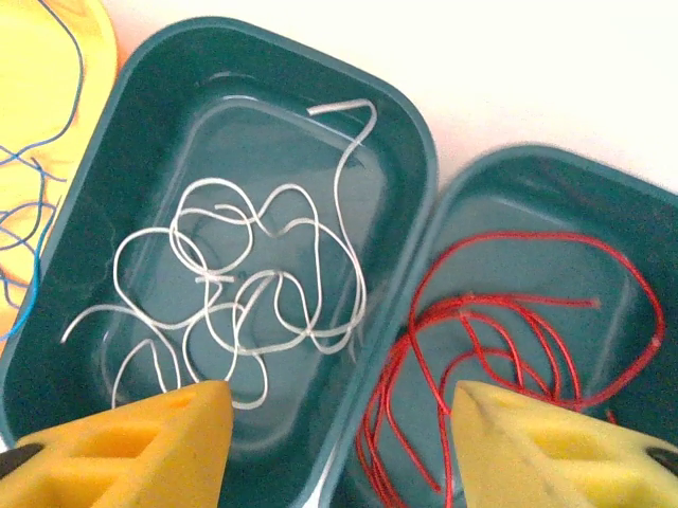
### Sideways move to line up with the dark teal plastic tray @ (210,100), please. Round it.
I'd say 8 centimetres to the left.

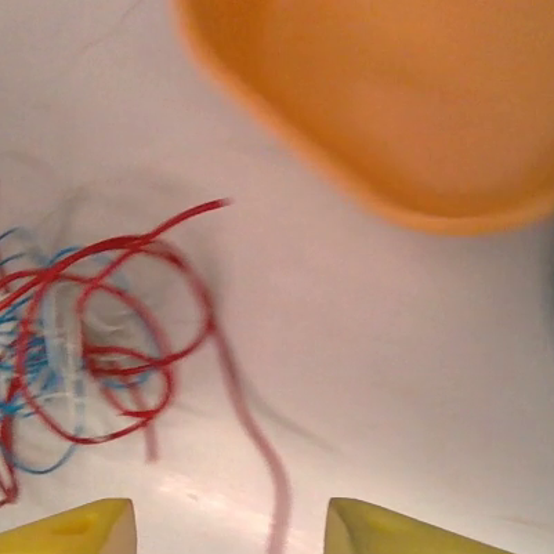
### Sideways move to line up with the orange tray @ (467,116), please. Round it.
I'd say 9 centimetres to the right.

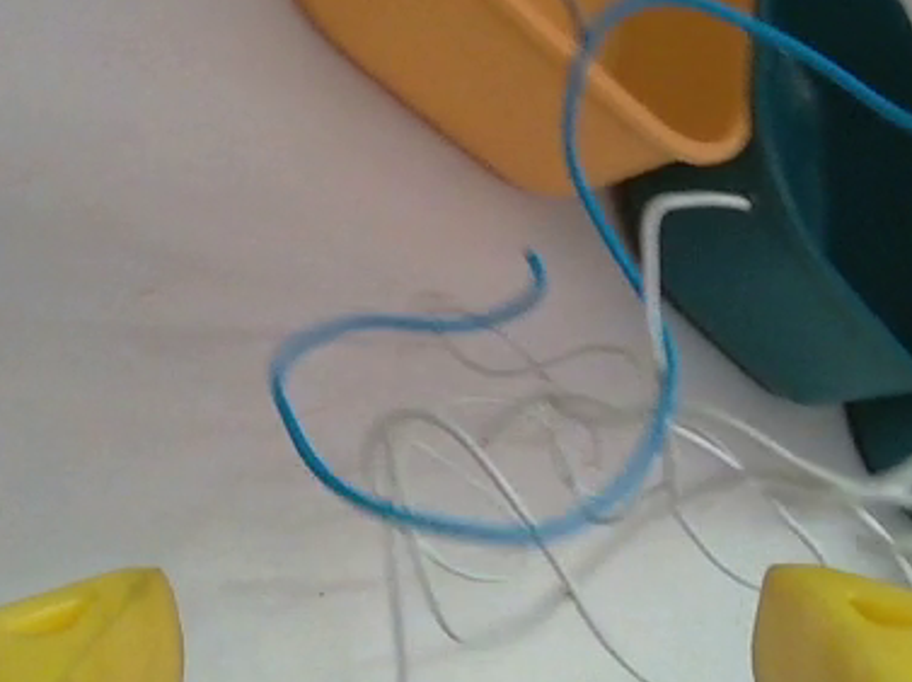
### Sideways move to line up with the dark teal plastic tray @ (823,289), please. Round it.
I'd say 12 centimetres to the right.

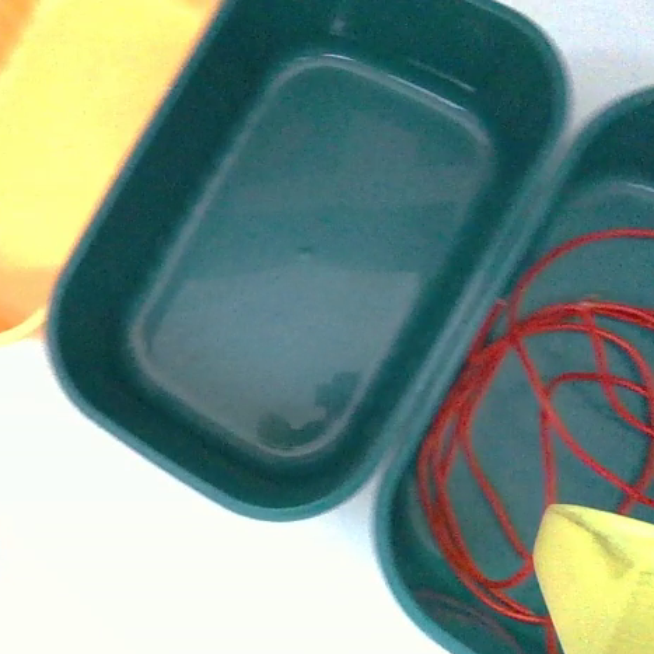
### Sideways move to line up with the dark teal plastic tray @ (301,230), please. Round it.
I'd say 2 centimetres to the right.

